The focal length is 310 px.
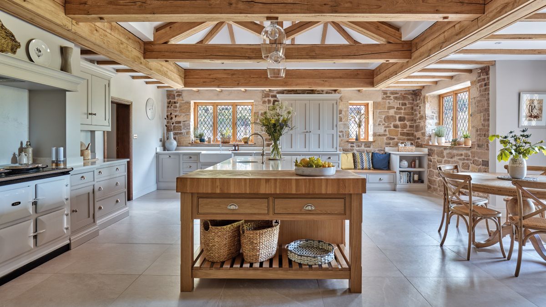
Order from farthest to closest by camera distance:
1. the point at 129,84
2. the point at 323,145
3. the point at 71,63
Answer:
the point at 323,145
the point at 129,84
the point at 71,63

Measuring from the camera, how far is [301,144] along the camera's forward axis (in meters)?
7.41

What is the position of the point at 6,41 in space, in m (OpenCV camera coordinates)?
(-2.35, -0.99, 2.74)

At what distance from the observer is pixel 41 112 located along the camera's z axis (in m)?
3.62

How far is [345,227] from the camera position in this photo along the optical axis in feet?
10.4

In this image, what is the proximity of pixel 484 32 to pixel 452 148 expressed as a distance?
3867 millimetres

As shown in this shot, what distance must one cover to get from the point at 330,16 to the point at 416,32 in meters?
1.92

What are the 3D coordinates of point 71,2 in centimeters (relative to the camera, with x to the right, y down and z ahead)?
(-183, -137, 282)

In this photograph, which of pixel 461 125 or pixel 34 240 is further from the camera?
pixel 461 125

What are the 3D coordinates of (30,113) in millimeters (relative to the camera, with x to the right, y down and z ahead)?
(-2815, -470, 3613)

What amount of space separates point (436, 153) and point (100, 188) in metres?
6.70

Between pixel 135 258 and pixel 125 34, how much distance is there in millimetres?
2684

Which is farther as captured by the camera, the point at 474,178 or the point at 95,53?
the point at 95,53

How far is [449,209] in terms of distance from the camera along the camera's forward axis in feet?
11.8

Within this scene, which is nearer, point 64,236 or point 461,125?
point 64,236

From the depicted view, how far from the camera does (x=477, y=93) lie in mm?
5570

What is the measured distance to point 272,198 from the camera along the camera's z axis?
2.38 m

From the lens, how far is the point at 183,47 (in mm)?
4402

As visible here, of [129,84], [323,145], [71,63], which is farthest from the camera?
[323,145]

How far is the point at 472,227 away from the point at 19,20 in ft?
16.4

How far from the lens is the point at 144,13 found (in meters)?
2.78

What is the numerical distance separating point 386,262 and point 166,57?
3830 millimetres

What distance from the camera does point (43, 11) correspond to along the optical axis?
8.62 ft
